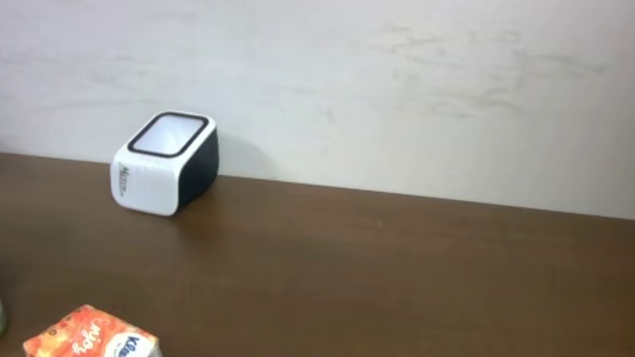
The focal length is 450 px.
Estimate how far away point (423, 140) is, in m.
0.586
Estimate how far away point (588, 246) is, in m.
0.530
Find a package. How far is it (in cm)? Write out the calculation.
Pixel: (92, 346)
Endpoints: (24, 347), (159, 347)
Span in the image = 159 - 24 = 135 px
Real span ~ 8.8 cm
Depth = focal length * real span / span in the image = 450 * 8.8 / 135 = 29.3 cm
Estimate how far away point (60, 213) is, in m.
0.512
